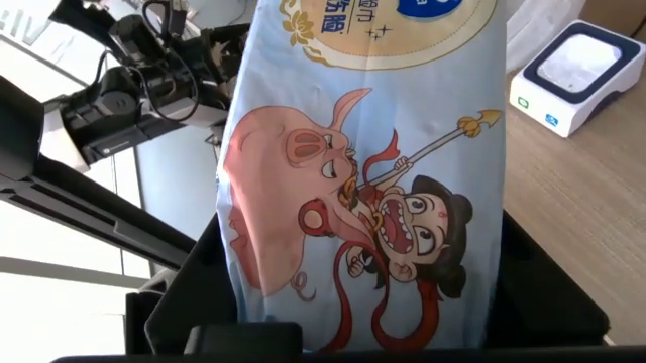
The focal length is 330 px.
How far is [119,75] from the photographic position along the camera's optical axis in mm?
617

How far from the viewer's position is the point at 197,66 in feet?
2.079

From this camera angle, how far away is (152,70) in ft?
2.051

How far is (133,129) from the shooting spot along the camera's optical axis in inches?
26.48

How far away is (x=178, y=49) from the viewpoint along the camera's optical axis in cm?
62.1

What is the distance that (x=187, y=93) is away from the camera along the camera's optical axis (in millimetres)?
658

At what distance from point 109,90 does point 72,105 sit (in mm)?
92

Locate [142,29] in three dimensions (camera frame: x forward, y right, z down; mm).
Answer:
(567, -308, -263)

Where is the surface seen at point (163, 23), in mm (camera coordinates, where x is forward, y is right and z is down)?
(584, -281, -282)

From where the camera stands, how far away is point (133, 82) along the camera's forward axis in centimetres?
62.7

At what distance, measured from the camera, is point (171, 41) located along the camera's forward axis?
0.603 m

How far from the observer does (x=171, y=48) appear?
616 mm

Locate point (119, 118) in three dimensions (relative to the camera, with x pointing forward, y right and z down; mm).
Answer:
(664, -407, -128)
